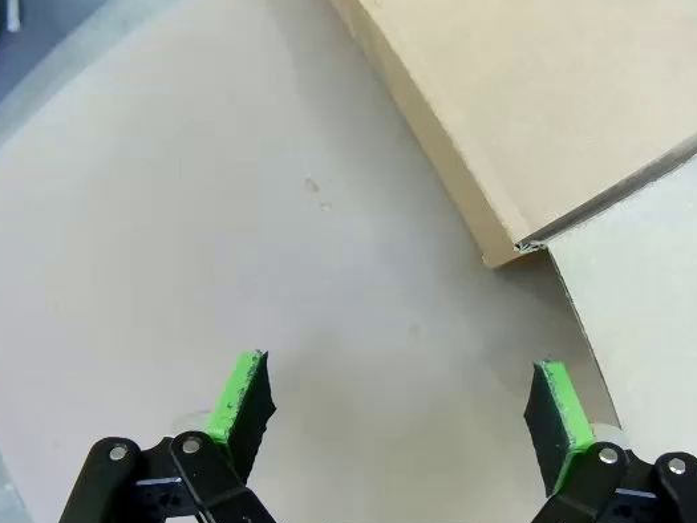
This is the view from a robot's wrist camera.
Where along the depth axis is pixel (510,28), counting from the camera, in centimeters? 13.2 centimeters.
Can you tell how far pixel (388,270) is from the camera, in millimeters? 241 millimeters.
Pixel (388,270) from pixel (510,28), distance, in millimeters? 137 millimeters.
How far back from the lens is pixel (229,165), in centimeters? 26.2 centimeters.
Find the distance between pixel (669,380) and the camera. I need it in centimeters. 11.8 centimeters.
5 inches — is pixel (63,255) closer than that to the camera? No.
